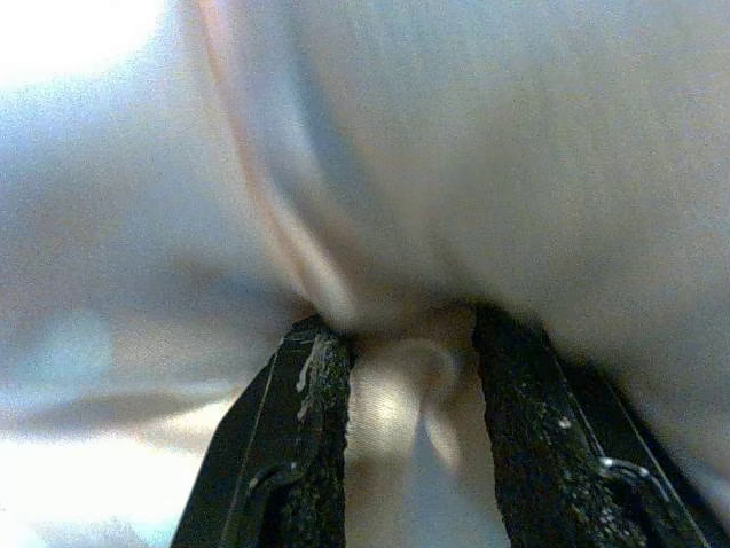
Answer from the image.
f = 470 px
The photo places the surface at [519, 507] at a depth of 66 millimeters.
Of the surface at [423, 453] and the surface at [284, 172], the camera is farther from the surface at [423, 453].
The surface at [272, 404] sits 68 millimeters from the camera.
